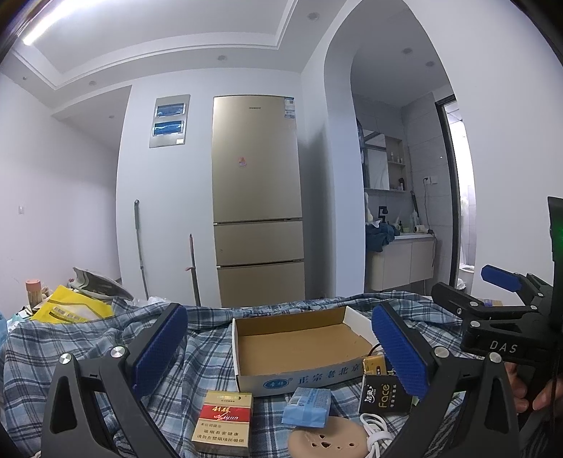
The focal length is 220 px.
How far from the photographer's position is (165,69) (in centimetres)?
150.0

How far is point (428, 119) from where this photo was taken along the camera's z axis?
5.680 feet

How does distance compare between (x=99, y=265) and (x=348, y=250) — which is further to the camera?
(x=99, y=265)

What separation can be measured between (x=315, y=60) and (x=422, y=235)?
1.796 metres

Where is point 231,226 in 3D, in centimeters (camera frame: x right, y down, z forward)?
(-28.2, -1.8, 124.4)

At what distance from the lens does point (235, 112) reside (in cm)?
122.1

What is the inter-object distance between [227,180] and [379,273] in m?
1.265

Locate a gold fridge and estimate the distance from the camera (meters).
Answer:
[257, 199], 1.273 meters

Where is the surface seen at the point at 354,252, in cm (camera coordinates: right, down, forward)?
(51.3, 16.4, 149.3)

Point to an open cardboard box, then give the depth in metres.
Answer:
[298, 343], 0.367 metres

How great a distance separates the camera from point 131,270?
1.544 meters

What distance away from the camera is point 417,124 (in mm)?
1896

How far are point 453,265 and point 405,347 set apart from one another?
225.1 cm

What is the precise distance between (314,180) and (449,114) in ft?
5.633

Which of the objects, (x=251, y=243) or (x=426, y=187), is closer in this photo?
(x=251, y=243)

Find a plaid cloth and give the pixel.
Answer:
(100, 343)

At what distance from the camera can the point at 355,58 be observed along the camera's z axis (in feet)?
4.657

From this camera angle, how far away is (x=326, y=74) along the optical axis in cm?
141.5

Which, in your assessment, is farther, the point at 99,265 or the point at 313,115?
the point at 99,265

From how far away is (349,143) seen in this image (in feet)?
4.831
